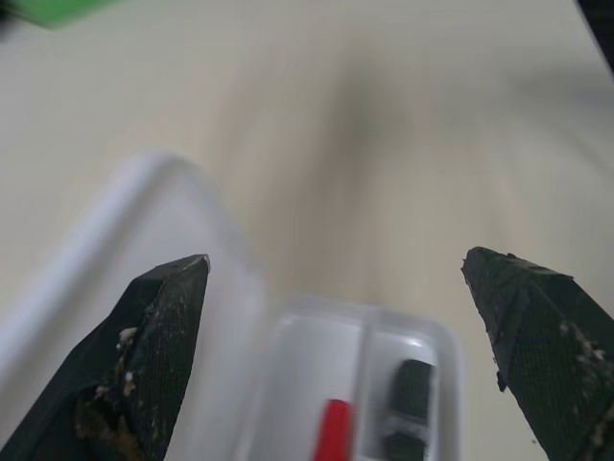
**Tell me the distance from the camera to the spot at (345, 286). (Unit: mm)**
196 mm

**For this photo, is the spot at (491, 294) or the spot at (548, 444) closer to the camera?**
The spot at (548, 444)

**How far away from the viewer does the spot at (280, 443) sit? (Unit: mm)**
151 mm

**Is the spot at (264, 96) in front of the spot at (378, 298), as seen from the camera? (yes/no)**
No

**Estimate the distance between the camera and the spot at (323, 107). (Unit: mm)**
295 mm

**how far is the spot at (548, 444) from the spot at (264, 96) in real life
(Unit: mm)**
290 mm

